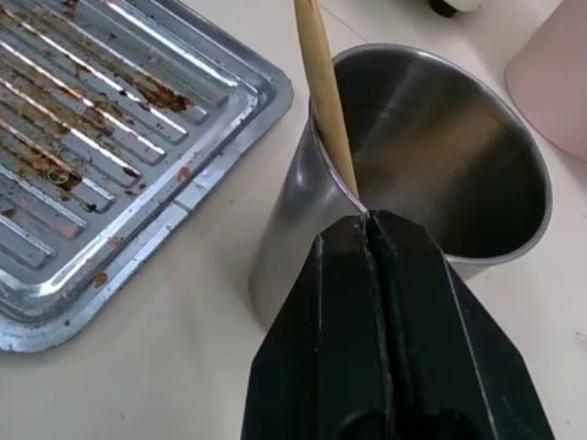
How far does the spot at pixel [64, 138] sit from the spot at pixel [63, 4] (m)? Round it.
0.07 m

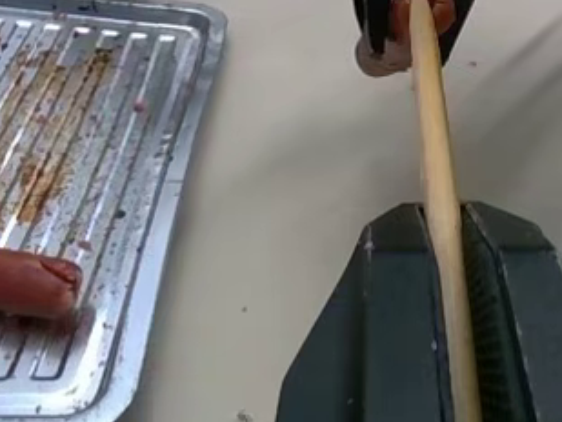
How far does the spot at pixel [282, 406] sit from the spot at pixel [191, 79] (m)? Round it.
0.26 m

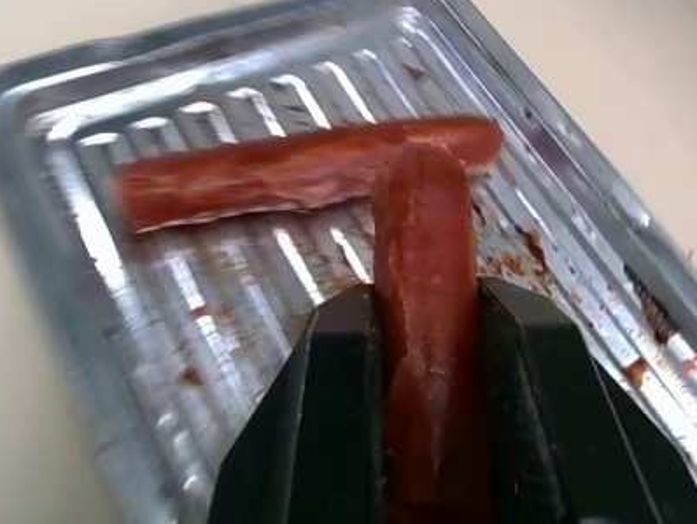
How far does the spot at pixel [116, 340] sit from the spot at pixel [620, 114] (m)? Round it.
0.16 m

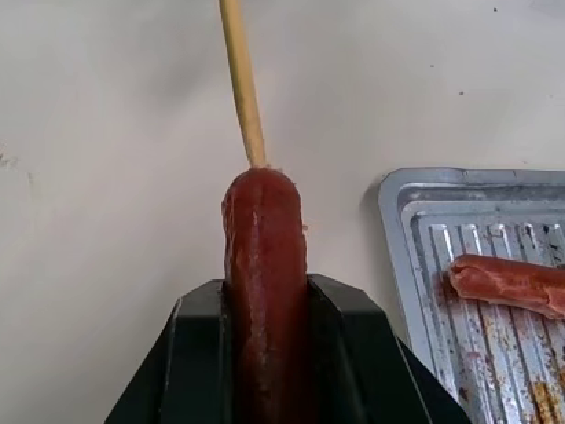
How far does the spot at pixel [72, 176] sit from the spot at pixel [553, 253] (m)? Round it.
0.20 m

